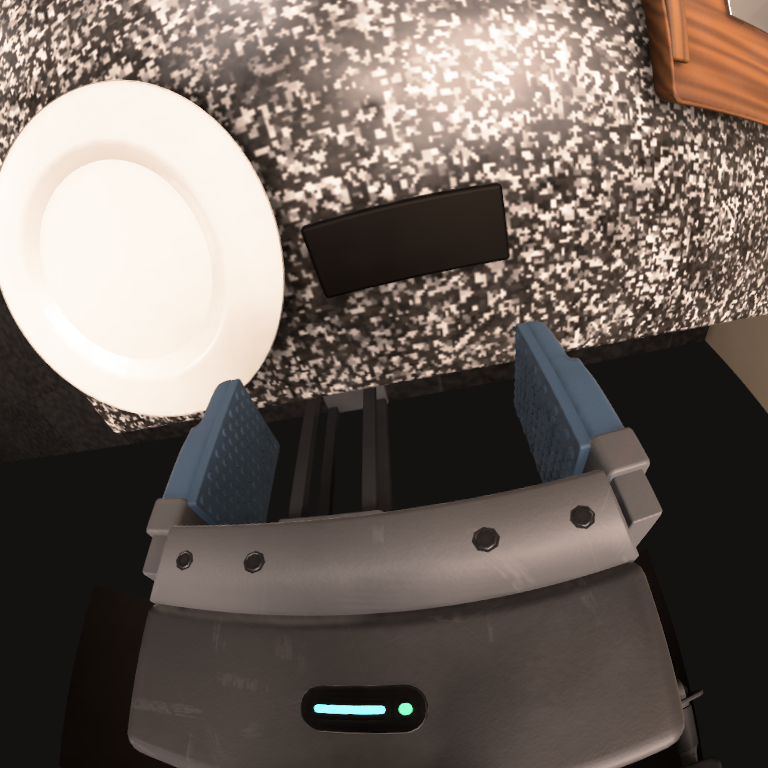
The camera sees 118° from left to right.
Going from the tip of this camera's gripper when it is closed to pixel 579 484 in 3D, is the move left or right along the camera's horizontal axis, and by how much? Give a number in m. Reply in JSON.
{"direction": "right", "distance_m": 0.036}

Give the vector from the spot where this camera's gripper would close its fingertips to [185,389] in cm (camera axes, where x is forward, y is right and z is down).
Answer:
(13.2, -15.5, 0.1)

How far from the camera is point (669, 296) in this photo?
23.4 centimetres

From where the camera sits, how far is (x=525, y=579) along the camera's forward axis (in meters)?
0.051

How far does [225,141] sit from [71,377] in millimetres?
248

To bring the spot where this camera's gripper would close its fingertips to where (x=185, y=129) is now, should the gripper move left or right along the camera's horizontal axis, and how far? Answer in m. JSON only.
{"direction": "left", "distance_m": 0.105}

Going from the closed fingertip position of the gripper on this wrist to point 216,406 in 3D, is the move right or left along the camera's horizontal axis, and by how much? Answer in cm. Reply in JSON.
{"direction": "left", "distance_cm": 5.5}

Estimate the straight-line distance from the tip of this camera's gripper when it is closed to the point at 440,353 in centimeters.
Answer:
14.6

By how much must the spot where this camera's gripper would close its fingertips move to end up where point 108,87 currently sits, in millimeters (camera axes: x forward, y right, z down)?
(-14, -152, -167)

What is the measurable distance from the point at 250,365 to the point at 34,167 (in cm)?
21.9

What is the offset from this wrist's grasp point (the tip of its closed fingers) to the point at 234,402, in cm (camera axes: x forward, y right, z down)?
(-1.3, -5.0, 0.3)

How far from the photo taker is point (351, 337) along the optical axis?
0.258 m

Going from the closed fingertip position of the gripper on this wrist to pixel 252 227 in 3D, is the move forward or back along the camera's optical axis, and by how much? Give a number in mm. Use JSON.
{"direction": "forward", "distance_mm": 55}

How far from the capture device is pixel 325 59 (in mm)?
140

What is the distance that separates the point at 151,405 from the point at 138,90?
0.239 meters

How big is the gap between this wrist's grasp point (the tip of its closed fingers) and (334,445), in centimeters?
80.9

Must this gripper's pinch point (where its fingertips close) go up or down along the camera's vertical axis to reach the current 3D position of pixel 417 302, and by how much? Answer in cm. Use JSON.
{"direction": "up", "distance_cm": 5.7}

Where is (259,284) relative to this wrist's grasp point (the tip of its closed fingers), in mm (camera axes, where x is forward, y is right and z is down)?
(79, -75, -63)

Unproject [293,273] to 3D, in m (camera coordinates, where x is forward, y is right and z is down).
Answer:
(0.224, -0.057, -0.070)

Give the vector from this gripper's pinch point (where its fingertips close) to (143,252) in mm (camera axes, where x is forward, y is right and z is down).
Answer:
(68, -158, -90)
